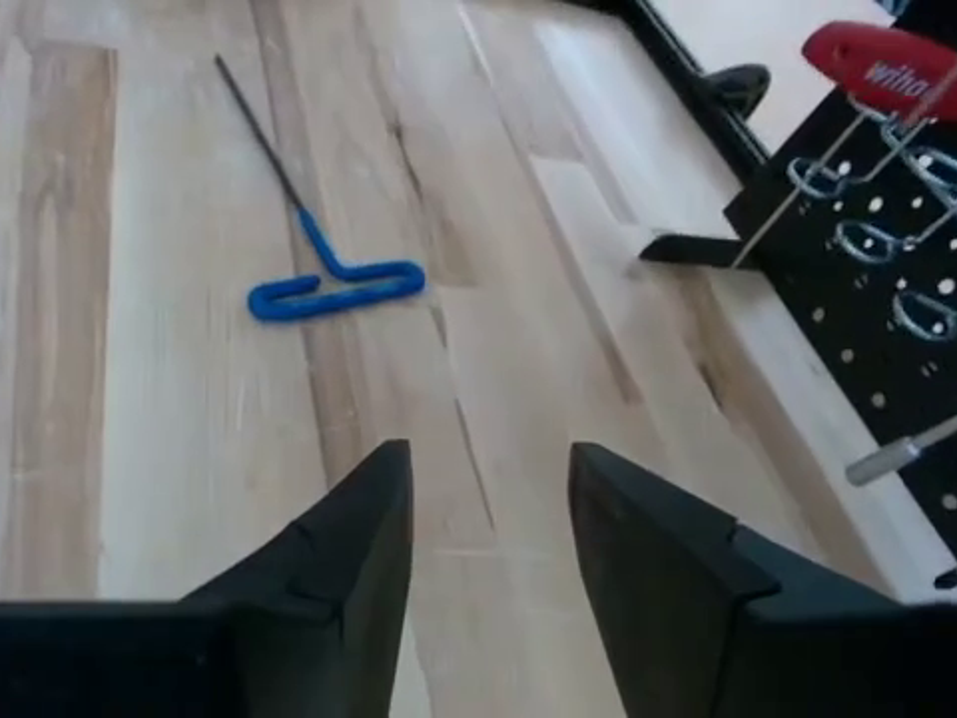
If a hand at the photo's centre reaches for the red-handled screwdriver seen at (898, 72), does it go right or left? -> right
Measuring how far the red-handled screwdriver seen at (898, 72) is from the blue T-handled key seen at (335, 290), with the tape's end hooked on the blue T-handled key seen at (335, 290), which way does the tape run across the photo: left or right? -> right
